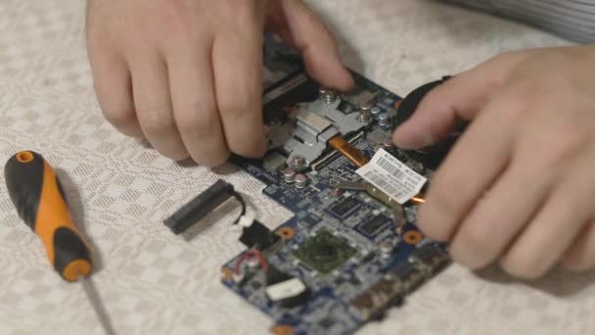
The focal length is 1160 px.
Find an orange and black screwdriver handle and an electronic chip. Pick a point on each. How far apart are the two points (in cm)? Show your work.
Orange and black screwdriver handle: pixel (47, 213), depth: about 64.8 cm
Electronic chip: pixel (325, 252), depth: about 63.1 cm
Difference across the image: about 15.6 cm
Depth difference = 64.8 - 63.1 = 1.7 cm
Total distance = sqrt(difference across the image^2 + depth difference^2) = sqrt(15.6^2 + 1.7^2) = 15.7 cm
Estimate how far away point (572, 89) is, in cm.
59.6
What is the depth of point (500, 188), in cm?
58.4
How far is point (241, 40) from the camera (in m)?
0.667
